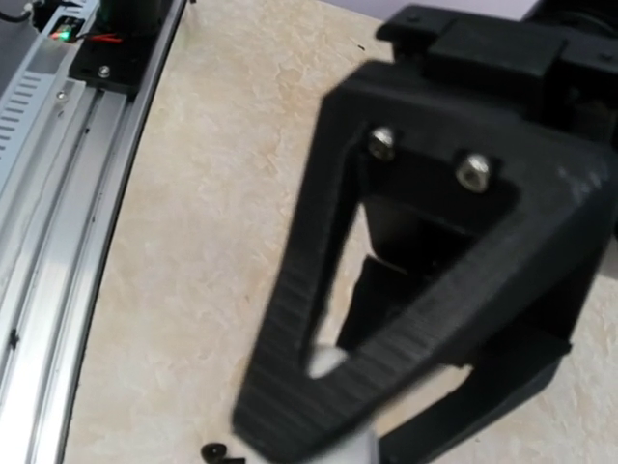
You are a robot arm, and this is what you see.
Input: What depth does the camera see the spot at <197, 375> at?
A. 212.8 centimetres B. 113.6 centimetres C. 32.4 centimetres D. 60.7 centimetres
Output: C.
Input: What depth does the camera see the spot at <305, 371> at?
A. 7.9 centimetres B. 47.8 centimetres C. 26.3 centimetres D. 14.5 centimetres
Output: A.
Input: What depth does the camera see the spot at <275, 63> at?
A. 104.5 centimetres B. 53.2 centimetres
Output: B.
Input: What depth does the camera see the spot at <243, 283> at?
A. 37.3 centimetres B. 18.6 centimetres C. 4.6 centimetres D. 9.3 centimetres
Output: A.
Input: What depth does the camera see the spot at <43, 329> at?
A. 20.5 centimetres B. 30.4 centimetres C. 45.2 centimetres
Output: B.
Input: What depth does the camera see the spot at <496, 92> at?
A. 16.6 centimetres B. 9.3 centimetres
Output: B.
